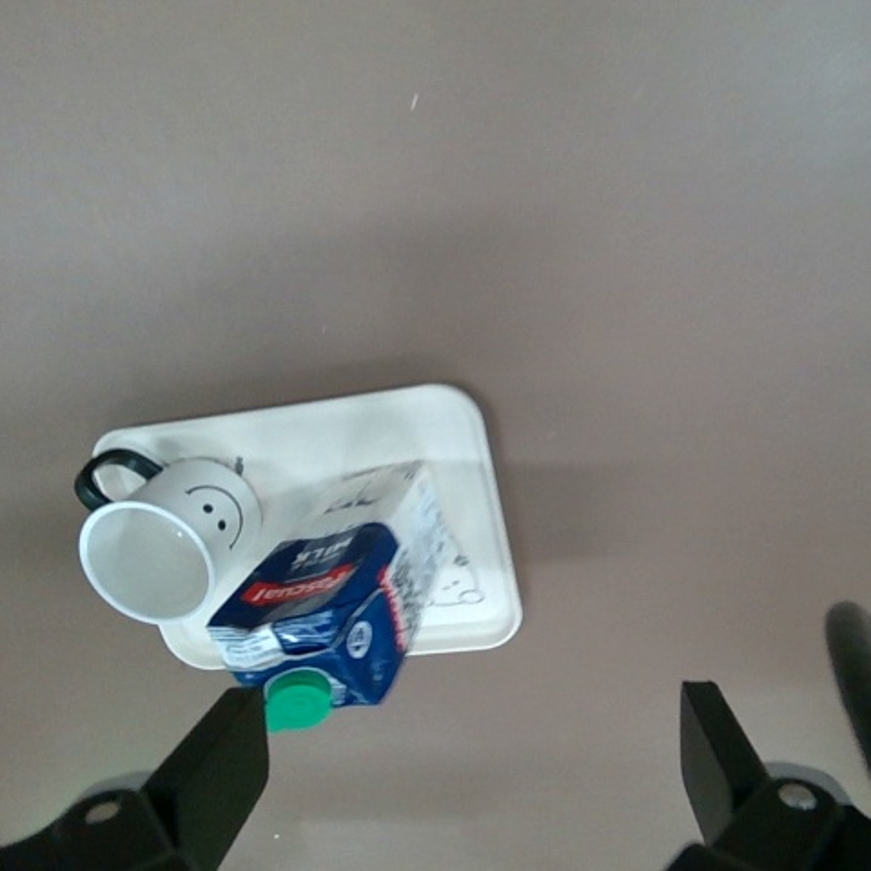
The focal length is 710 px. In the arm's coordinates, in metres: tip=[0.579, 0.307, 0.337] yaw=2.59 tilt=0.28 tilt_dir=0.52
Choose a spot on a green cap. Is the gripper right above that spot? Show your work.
Green cap: pixel (300, 703)
Spot straight below the gripper: (567, 351)
Offset right in the picture ~ -0.111 m
Offset up in the picture ~ -0.123 m
Picture right, in the arm's axes = (cos(yaw), sin(yaw)) = (cos(2.59), sin(2.59)) = (-0.852, 0.524)
Picture up, in the arm's axes = (-sin(yaw), cos(yaw)) = (-0.524, -0.852)
Move = offset right * picture right + offset up * picture up = -0.111 * (-0.852, 0.524) + (-0.123) * (-0.524, -0.852) = (0.159, 0.047) m
Goal = tip + move = (0.579, 0.307) + (0.159, 0.047) = (0.738, 0.354) m
Distance to move = sqrt(0.159**2 + 0.047**2) = 0.166 m
Lined up (within 0.02 m)? 0.166 >= 0.02, so no
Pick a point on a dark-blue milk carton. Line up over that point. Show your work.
Dark-blue milk carton: pixel (316, 630)
Spot straight below the gripper: (567, 351)
Offset right in the picture ~ -0.100 m
Offset up in the picture ~ -0.083 m
Picture right, in the arm's axes = (cos(yaw), sin(yaw)) = (cos(2.59), sin(2.59)) = (-0.852, 0.524)
Picture up, in the arm's axes = (-sin(yaw), cos(yaw)) = (-0.524, -0.852)
Move = offset right * picture right + offset up * picture up = -0.100 * (-0.852, 0.524) + (-0.083) * (-0.524, -0.852) = (0.129, 0.018) m
Goal = tip + move = (0.579, 0.307) + (0.129, 0.018) = (0.708, 0.325) m
Distance to move = sqrt(0.129**2 + 0.018**2) = 0.130 m
Lined up to begin with (within 0.02 m)? 0.130 >= 0.02, so no
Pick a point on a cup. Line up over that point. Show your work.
Cup: pixel (158, 545)
Spot straight below the gripper: (567, 351)
Offset right in the picture ~ -0.297 m
Offset up in the picture ~ -0.143 m
Picture right, in the arm's axes = (cos(yaw), sin(yaw)) = (cos(2.59), sin(2.59)) = (-0.852, 0.524)
Picture up, in the arm's axes = (-sin(yaw), cos(yaw)) = (-0.524, -0.852)
Move = offset right * picture right + offset up * picture up = -0.297 * (-0.852, 0.524) + (-0.143) * (-0.524, -0.852) = (0.328, -0.034) m
Goal = tip + move = (0.579, 0.307) + (0.328, -0.034) = (0.907, 0.273) m
Distance to move = sqrt(0.328**2 + (-0.034)**2) = 0.330 m
Lined up to begin with (within 0.02 m)? 0.330 >= 0.02, so no
